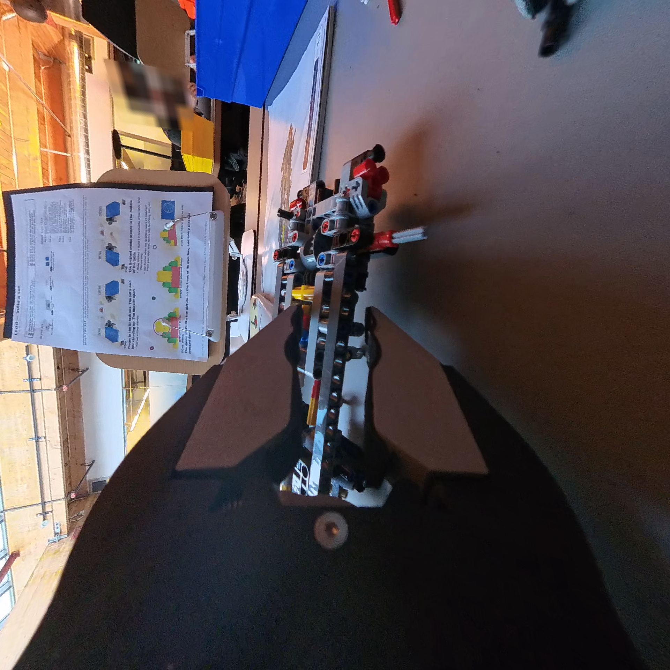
The camera depth at the surface at [386, 44] is 16.2 cm.
The surface at [367, 35] sits 18.1 cm from the camera.
From the lens, the surface at [47, 596] is about 445.1 cm away.
